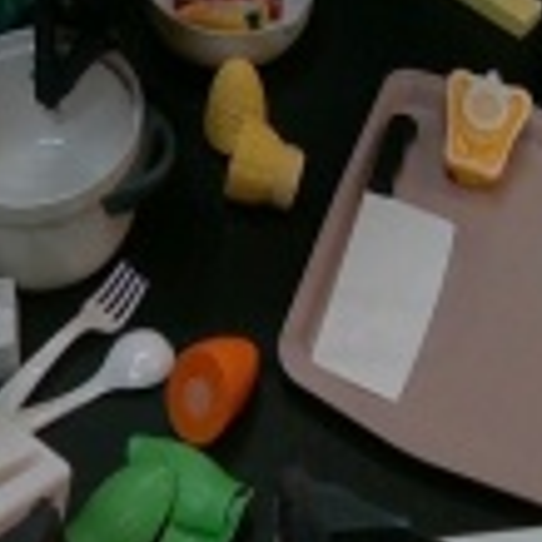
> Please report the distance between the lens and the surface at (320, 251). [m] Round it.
0.47 m
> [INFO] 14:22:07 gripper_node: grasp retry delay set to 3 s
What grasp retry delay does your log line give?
3 seconds
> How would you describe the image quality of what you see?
The image is dim and rather blurry, with little fine detail.
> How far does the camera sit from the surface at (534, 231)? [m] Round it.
0.50 m
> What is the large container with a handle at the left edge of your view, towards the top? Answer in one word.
Pot
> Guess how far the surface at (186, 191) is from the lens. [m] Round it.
0.50 m
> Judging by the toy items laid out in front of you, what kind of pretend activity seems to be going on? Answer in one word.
Cooking
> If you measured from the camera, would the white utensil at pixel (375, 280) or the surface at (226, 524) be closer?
The surface at (226, 524)
